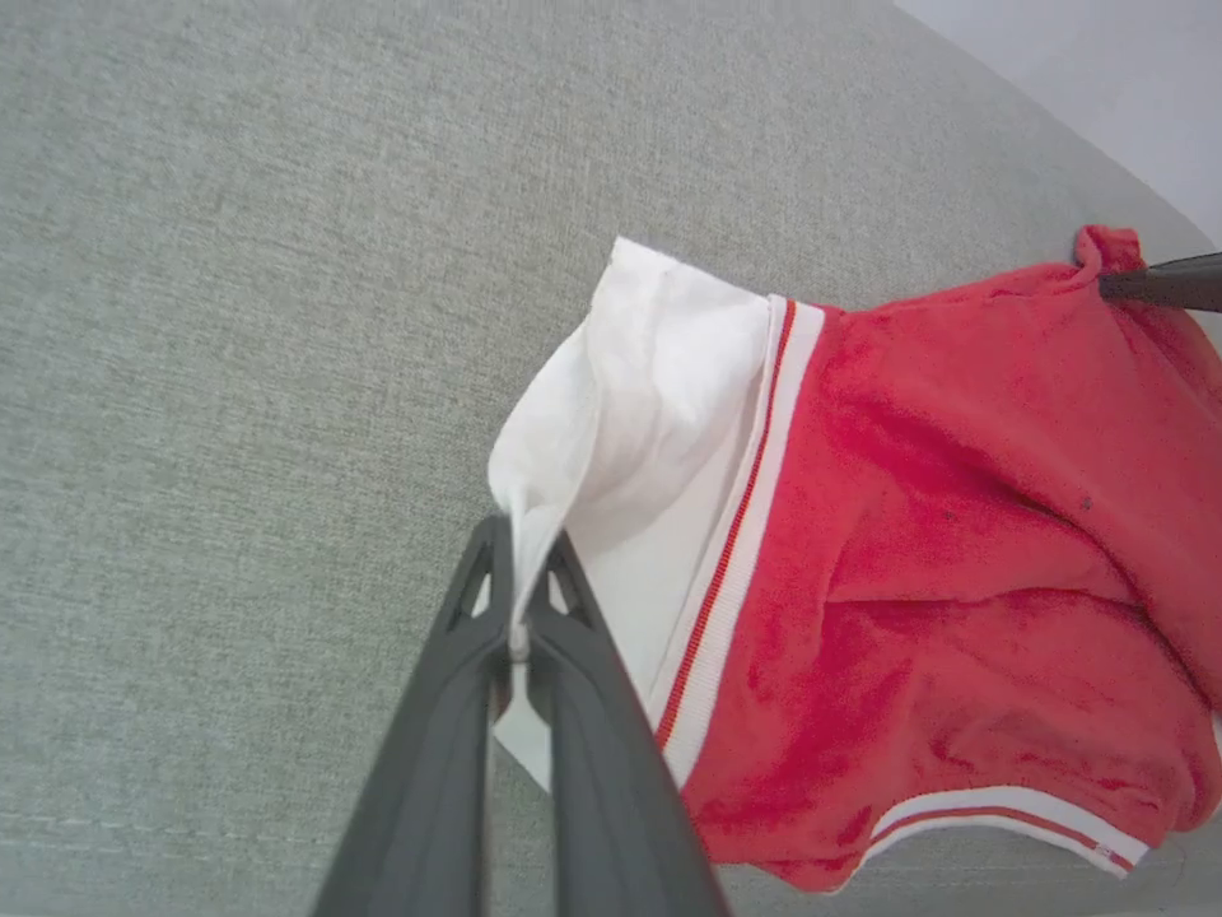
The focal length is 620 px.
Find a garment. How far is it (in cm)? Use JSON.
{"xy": [955, 564], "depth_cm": 18.8}
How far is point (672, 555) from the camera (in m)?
0.16
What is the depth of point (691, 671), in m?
0.16
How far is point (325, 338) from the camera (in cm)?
15.0
